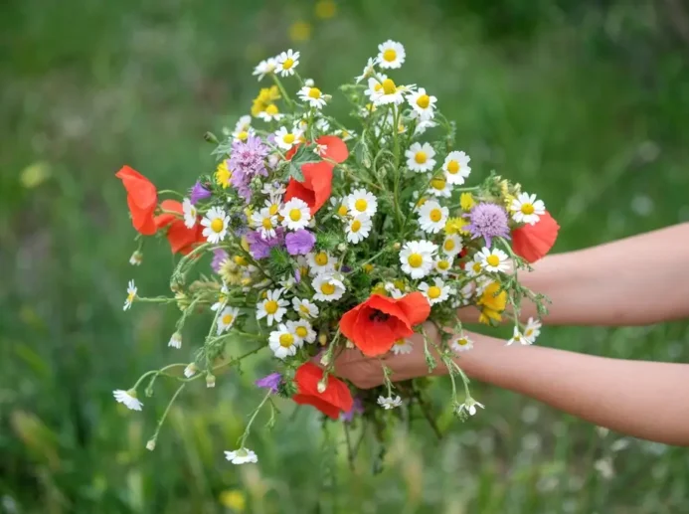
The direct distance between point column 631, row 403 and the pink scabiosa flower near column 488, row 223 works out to 19.7 centimetres.
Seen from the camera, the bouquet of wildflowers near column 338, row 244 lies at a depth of 87.8 centimetres.
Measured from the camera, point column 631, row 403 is 94.7 centimetres away.
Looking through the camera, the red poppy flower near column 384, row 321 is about 87.4 centimetres away.
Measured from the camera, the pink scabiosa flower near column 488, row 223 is 89.2 centimetres away.
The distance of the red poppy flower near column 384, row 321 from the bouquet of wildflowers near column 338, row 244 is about 6.7 centimetres.
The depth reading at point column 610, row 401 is 95.4 centimetres.
